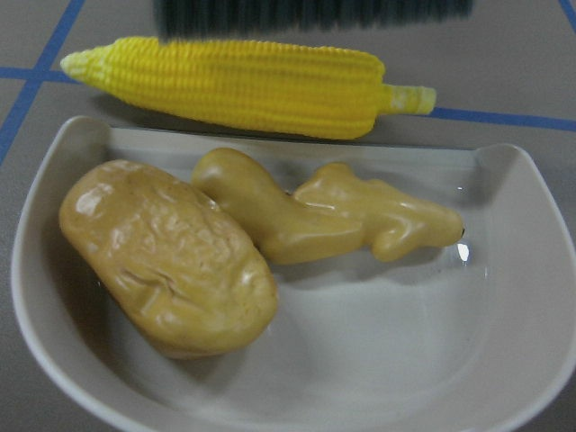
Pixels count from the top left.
Given 0.3 m, is the spot at (223, 253) nearer the camera than that?
1: Yes
2: No
1
What depth would a depth sensor at the camera report for the spot at (37, 367)?
1: 0.121 m
2: 0.057 m
3: 0.175 m
4: 0.083 m
3
Which one is closer to the lens, the spot at (517, 55) or the spot at (454, 339), in this image?
1: the spot at (454, 339)
2: the spot at (517, 55)
1
Please verify whether the lens is less than 0.07 m from the spot at (118, 208).
1: No
2: Yes
1
Measure the spot at (394, 373) to the spot at (37, 367), straight line.
1: 0.153 m
2: 0.359 m
3: 0.234 m
1
what is the distance from camera to the spot at (503, 232) minus the distance to the spot at (394, 373)
1: 0.050 m
2: 0.071 m
3: 0.101 m
4: 0.036 m
4
How far from the spot at (517, 55) is the spot at (503, 232)?
1: 0.172 m
2: 0.263 m
1
